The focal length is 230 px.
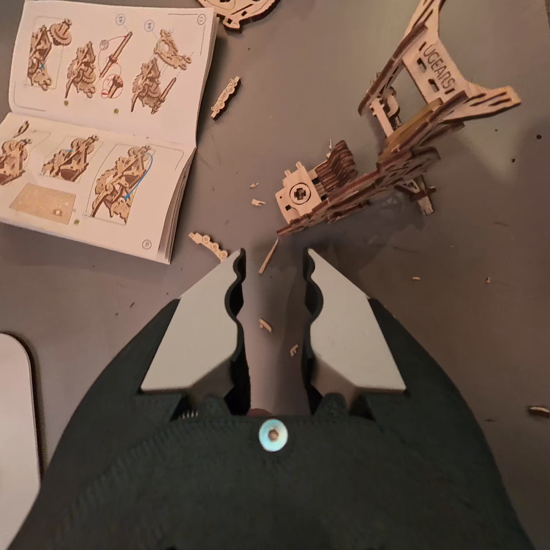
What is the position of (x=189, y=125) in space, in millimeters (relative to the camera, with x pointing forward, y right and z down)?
(164, -60, -106)

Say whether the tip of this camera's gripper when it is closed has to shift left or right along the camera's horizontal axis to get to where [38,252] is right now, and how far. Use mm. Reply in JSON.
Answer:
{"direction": "left", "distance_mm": 192}

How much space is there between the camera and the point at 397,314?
15.0 cm

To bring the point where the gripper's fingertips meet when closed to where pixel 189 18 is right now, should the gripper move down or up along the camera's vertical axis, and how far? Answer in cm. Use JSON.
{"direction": "up", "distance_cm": 16.0}

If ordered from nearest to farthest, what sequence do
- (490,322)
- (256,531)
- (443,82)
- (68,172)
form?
(256,531) → (443,82) → (490,322) → (68,172)

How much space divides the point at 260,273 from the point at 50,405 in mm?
200

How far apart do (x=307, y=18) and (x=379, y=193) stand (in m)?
0.133

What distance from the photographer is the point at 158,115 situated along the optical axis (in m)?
0.166

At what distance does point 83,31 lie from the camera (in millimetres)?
173

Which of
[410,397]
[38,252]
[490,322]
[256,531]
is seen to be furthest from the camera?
[38,252]

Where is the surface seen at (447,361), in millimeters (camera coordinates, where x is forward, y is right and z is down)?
(145, 109, 54)

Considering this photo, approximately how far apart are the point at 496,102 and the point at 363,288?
102 millimetres

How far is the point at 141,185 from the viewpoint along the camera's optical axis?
0.160 metres

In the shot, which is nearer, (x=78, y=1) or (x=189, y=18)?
(x=189, y=18)

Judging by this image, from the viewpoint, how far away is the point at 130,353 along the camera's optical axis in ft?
0.234

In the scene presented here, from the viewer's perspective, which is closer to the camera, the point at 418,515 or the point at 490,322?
the point at 418,515

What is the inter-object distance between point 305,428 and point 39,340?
0.240m

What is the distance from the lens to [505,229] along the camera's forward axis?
14.1 cm

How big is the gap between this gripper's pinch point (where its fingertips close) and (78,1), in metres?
0.253

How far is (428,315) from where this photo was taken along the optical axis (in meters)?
0.147

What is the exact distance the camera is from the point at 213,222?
167 mm

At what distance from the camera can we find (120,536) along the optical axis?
0.122 ft

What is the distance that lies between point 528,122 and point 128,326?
0.298 metres

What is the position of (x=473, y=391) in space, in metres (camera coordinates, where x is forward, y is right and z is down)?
(0.143, 0.123, 0.072)

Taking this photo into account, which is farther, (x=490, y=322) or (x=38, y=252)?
(x=38, y=252)

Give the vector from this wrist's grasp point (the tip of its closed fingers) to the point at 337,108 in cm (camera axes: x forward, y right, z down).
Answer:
(0.4, 4.2, -9.7)

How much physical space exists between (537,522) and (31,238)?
0.399 metres
